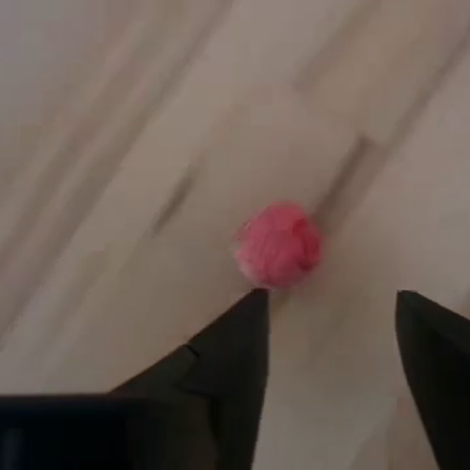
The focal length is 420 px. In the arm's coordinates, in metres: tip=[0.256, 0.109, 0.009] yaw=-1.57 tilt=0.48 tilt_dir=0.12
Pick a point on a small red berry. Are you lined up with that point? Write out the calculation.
Small red berry: pixel (277, 244)
Spot straight below the gripper: (333, 309)
Error right in the image ~ -0.016 m
Error up in the image ~ 0.019 m
Image right, in the arm's axes = (cos(yaw), sin(yaw)) = (cos(-1.57), sin(-1.57)) = (0.001, -1.000)
Image up, in the arm's axes = (-sin(yaw), cos(yaw)) = (1.000, 0.001)
Move = error right * image right + error up * image up = -0.016 * (0.001, -1.000) + 0.019 * (1.000, 0.001) = (0.019, 0.016) m
Target = tip + move = (0.256, 0.109) + (0.019, 0.016) = (0.275, 0.125) m
Distance to move = sqrt(0.019**2 + 0.016**2) = 0.025 m
Lined up (within 0.02 m)? 0.025 >= 0.02, so no
